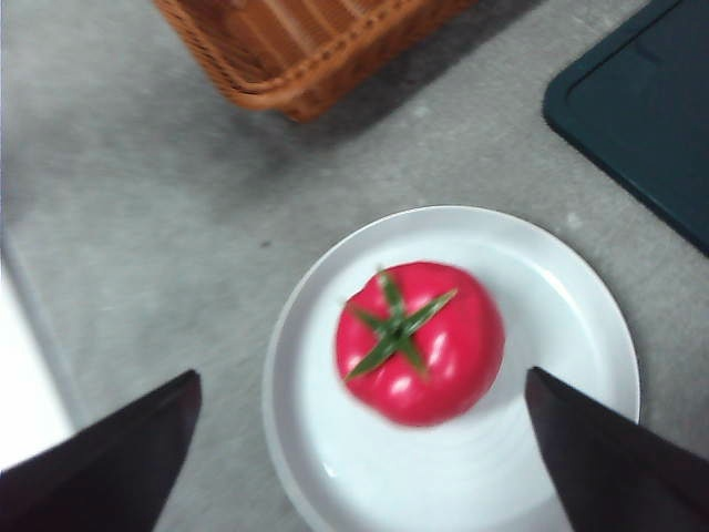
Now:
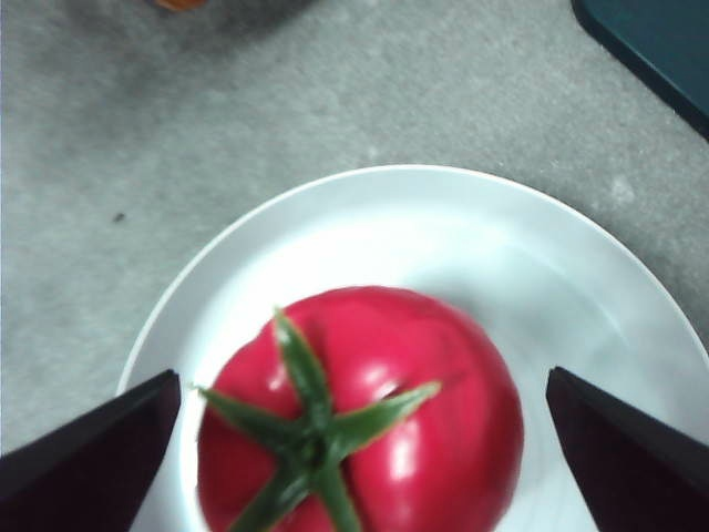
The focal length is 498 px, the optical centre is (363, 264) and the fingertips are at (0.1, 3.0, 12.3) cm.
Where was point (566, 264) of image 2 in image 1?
[538, 261]
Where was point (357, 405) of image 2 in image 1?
[417, 309]
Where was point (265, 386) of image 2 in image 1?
[374, 303]
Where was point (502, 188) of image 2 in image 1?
[499, 218]
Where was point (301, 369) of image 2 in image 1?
[391, 295]
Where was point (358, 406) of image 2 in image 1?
[418, 309]
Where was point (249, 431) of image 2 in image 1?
[367, 324]
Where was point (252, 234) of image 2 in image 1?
[351, 247]
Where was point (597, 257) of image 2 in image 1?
[555, 256]
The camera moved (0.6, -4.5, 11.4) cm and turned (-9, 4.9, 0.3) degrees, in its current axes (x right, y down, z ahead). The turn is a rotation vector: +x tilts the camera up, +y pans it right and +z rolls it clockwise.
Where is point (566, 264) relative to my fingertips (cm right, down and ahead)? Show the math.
Match in image 1: (538, 261)
Lens distortion: small
With the camera's turn undone = (538, 261) rotated by (9, -4.9, -0.3) degrees = (493, 182)
Parallax in y = 182 - 264 = -82 px
Pixels from centre = 182 - 264 = -82 px
Depth = (focal length × move down - pixels from centre × move ahead) / parallax = (498 × (-4.5) - (-82) × 11.4) / (-82) = (-2241 - (-934.8)) / (-82) = -1306.2 / (-82) = 15.9 cm
Right of the camera = (x - centre x) × depth / focal length = (566 - 363) × 15.9 / 498 = 6.5 cm
Down from the camera = (y - centre y) × depth / focal length = (264 - 264) × 15.9 / 498 = 0.0 cm
Offset = (right, down, depth) - fingertips = (6.5, 0.0, 15.9) - (0.1, 3.0, 12.3) = (6.4, -3.0, 3.6) cm
Would closing now pinch that exact spot? no
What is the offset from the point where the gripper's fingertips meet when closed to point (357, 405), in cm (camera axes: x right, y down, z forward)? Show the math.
Match in image 1: (417, 309)
Lens distortion: small
With the camera's turn undone = (417, 309) rotated by (9, -4.9, -0.3) degrees = (374, 230)
Parallax in y = 230 - 405 = -175 px
Pixels from centre = 230 - 264 = -34 px
Depth = (focal length × move down - pixels from centre × move ahead) / parallax = (498 × (-4.5) - (-34) × 11.4) / (-175) = (-2241 - (-387.6)) / (-175) = -1853.4 / (-175) = 10.6 cm
Right of the camera = (x - centre x) × depth / focal length = (357 - 363) × 10.6 / 498 = -0.1 cm
Down from the camera = (y - centre y) × depth / focal length = (405 - 264) × 10.6 / 498 = 3.0 cm
Offset = (right, down, depth) - fingertips = (-0.1, 3.0, 10.6) - (0.1, 3.0, 12.3) = (-0.2, 0.0, -1.7) cm
Would closing now pinch that exact spot? yes
